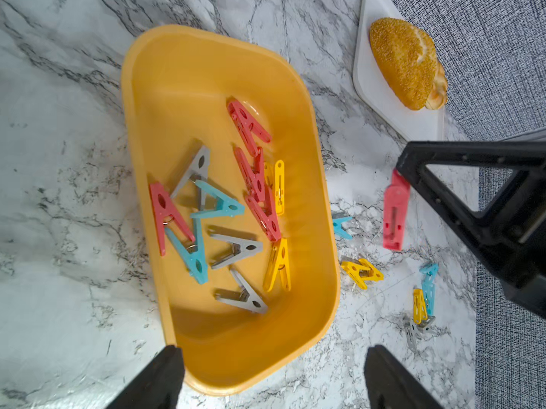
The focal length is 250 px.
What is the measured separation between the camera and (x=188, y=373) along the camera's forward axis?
0.15 m

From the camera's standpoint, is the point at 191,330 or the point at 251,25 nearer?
the point at 191,330

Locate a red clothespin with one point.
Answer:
[395, 212]

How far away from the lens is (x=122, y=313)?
18.8cm

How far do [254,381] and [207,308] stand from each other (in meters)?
0.07

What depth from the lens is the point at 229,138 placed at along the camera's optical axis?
0.26 metres

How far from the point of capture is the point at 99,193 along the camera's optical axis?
18.8 cm

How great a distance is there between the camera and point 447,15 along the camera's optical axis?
51.4cm

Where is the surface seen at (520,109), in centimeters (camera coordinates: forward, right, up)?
(65.3, 61.8, 22.2)

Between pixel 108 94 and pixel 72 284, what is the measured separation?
5.36 inches

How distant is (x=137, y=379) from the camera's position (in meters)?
0.07

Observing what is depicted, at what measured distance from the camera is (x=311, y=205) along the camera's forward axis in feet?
0.83

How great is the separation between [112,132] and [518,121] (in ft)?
3.02

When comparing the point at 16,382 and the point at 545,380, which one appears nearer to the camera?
the point at 16,382

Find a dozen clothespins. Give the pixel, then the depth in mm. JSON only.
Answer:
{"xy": [224, 205], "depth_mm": 230}

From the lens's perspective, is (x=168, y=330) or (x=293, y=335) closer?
(x=168, y=330)

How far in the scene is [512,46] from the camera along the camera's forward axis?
0.54 metres

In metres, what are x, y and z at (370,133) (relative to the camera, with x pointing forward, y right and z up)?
(0.416, 0.157, 0.106)

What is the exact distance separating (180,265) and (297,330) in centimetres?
11.8
